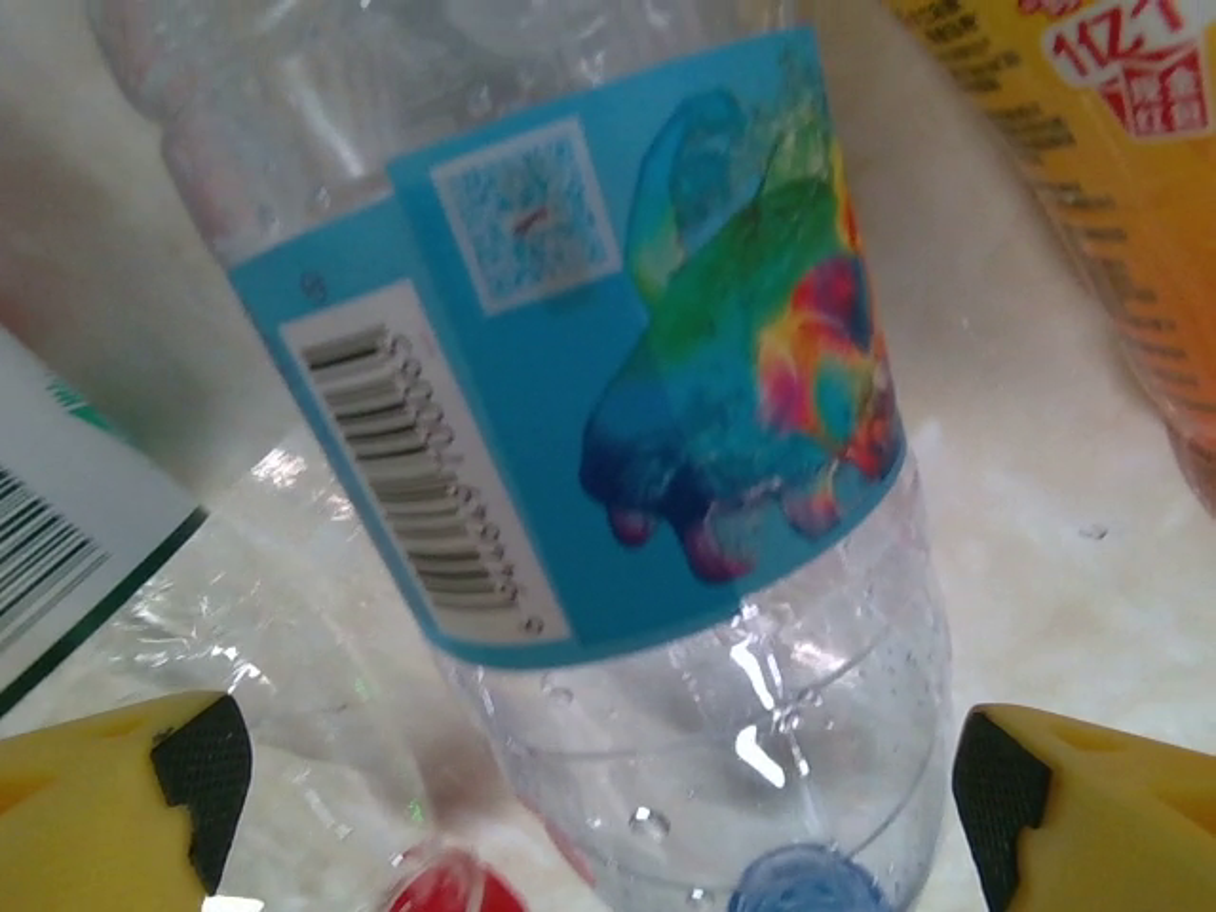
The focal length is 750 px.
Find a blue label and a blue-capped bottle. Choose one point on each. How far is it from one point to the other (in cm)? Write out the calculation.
Blue label: pixel (584, 365), depth ~ 6.3 cm
Blue-capped bottle: pixel (538, 246), depth ~ 5.9 cm
Gap in the image plane ~ 1.0 cm
Depth gap = 6.3 - 5.9 = 0.4 cm
Straight-line distance = sqrt(gap in the image plane**2 + depth gap**2) = sqrt(1.0**2 + 0.4**2) = 1.1 cm
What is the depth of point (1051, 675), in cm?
16.4
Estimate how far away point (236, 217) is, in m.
0.066
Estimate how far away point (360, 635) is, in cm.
15.2
